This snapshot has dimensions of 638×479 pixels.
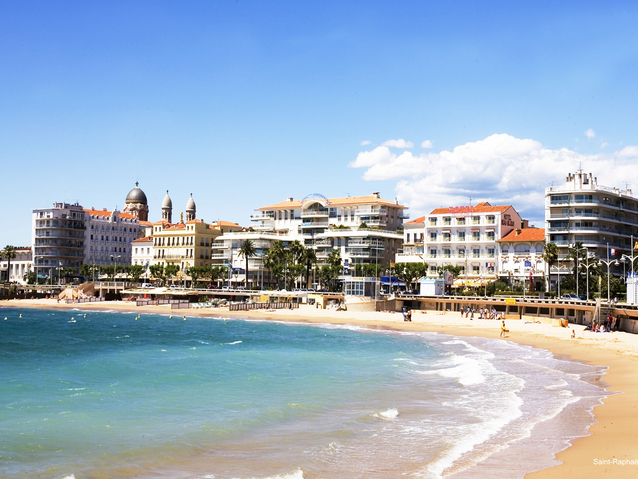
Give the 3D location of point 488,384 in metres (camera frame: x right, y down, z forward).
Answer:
(8.14, 6.95, 33.26)

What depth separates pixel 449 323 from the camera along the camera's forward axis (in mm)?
74989

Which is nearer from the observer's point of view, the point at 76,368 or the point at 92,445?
the point at 92,445

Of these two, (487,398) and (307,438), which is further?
(487,398)

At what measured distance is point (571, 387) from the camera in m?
31.9

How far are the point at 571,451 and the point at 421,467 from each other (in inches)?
182

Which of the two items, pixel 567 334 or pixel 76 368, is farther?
pixel 567 334

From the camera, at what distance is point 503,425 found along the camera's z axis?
2378 cm

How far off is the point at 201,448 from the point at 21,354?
31985 millimetres

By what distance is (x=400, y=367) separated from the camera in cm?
3969

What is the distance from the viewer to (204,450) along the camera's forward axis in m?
20.9

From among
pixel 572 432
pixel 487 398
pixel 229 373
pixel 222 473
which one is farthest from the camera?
pixel 229 373

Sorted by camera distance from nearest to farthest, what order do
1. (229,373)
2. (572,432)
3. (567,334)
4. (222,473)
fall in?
(222,473) < (572,432) < (229,373) < (567,334)

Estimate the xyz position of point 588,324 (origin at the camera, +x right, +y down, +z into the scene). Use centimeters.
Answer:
(2670, 843, 6818)

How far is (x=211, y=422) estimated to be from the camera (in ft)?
81.1

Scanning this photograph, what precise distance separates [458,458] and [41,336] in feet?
174

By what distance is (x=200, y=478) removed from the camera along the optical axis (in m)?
17.7

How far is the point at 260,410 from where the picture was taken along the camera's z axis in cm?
2696

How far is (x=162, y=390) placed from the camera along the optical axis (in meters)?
31.8

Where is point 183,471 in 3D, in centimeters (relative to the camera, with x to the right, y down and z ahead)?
(-360, 615, 1843)

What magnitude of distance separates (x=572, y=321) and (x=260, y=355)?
133ft

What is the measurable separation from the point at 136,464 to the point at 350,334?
48.5 m

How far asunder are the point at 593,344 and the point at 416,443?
34.1 metres
